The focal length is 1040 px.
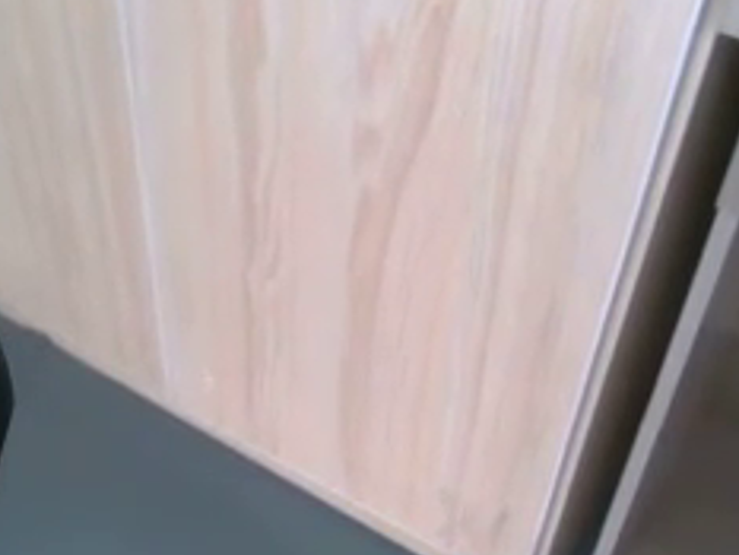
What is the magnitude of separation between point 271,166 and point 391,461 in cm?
29.9

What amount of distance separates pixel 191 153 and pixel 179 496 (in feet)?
1.284

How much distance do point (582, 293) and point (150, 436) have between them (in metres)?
0.568

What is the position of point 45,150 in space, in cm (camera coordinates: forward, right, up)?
(96.3, -29.6, 11.4)

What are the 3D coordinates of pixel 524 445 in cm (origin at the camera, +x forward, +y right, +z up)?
(84.7, 12.6, -13.8)

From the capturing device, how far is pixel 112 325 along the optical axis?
1.067m

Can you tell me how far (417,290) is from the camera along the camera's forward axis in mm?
815

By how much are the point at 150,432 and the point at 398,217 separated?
1.566 feet

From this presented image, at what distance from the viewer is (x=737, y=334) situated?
1.086 metres

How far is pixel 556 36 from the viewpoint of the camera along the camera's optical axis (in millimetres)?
646

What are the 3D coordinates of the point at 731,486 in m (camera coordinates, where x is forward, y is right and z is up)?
(1.005, 0.346, -0.202)

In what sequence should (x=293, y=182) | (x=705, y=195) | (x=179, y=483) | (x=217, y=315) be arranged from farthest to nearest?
(x=179, y=483), (x=217, y=315), (x=293, y=182), (x=705, y=195)

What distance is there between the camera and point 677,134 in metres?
0.643

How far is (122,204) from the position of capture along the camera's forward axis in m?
0.944

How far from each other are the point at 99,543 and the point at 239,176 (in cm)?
42.3

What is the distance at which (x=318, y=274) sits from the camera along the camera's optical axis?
85.9cm

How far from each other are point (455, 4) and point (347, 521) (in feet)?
1.900

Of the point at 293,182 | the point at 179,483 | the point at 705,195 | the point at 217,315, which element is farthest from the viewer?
the point at 179,483

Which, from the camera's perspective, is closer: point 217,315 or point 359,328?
point 359,328

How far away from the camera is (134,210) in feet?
3.091

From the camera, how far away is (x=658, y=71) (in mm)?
624

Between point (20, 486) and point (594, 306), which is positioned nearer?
point (594, 306)
